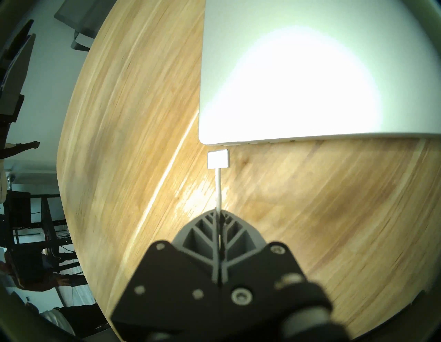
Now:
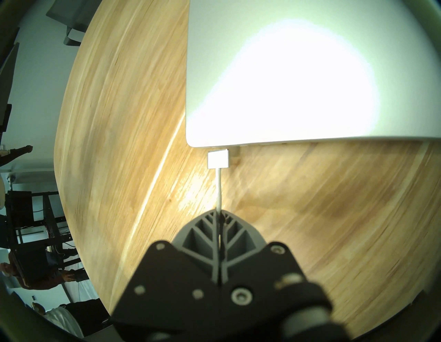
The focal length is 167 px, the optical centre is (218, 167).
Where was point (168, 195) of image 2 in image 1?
[176, 193]
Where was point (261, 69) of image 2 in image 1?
[271, 73]
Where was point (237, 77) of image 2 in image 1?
[249, 80]
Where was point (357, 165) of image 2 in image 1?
[360, 162]
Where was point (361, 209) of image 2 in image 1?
[365, 203]
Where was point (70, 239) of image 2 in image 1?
[67, 242]
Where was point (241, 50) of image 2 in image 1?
[253, 56]
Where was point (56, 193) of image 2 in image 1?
[55, 196]
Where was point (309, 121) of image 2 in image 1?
[316, 119]
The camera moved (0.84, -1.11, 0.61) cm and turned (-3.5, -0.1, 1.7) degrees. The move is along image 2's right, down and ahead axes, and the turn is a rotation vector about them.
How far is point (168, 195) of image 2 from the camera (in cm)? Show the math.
Same point in image 1: (176, 193)
Lens distortion: small
With the camera's turn undone = (176, 193) rotated by (3.5, 0.1, -1.7) degrees = (177, 184)
Disparity in y = 184 − 195 = -11 px
Pixels from centre = 184 − 167 = 17 px
Depth = (focal length × move down − pixels from centre × move ahead) ÷ disparity = (167 × (-1.11) − 17 × 0.61) ÷ (-11) = (-185.37 − 10.37) ÷ (-11) = -195.74 ÷ (-11) = 17.8 cm
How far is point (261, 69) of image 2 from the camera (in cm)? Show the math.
Same point in image 1: (271, 73)
Lens distortion: too large to triangulate
Estimated depth ≈ 10.1 cm
